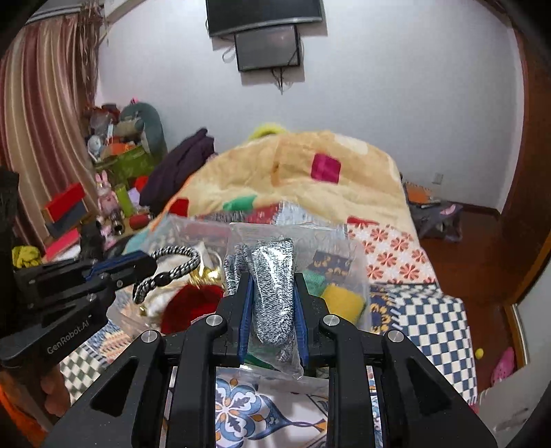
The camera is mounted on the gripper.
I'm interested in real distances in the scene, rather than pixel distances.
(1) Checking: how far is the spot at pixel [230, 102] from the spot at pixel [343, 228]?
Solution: 1.28 metres
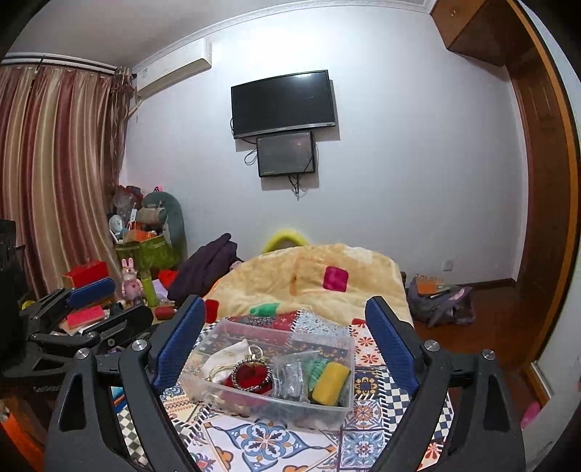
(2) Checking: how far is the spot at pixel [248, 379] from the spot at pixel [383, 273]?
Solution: 0.64 metres
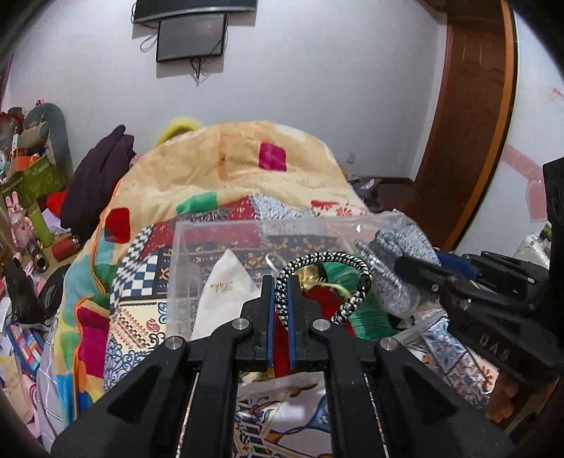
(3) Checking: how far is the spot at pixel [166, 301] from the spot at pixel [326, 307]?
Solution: 0.17 metres
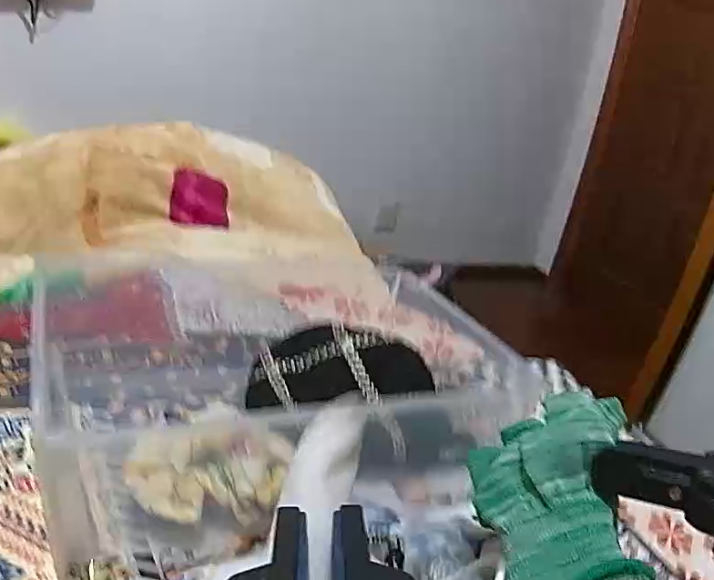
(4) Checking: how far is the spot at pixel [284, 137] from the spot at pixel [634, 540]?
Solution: 1.53 metres
